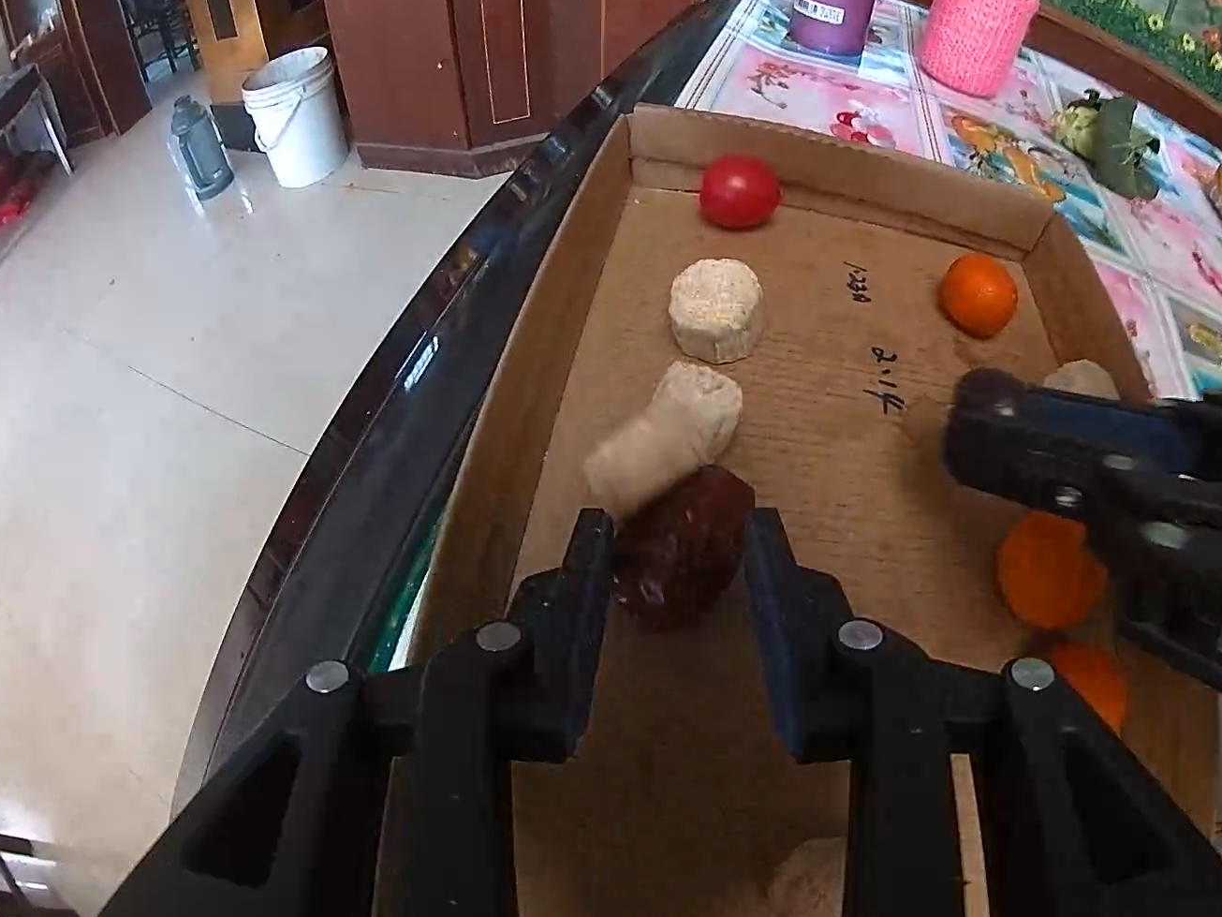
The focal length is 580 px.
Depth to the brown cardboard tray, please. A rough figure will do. 10 centimeters
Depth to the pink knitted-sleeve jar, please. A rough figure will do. 33 centimeters
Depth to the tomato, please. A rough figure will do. 22 centimeters
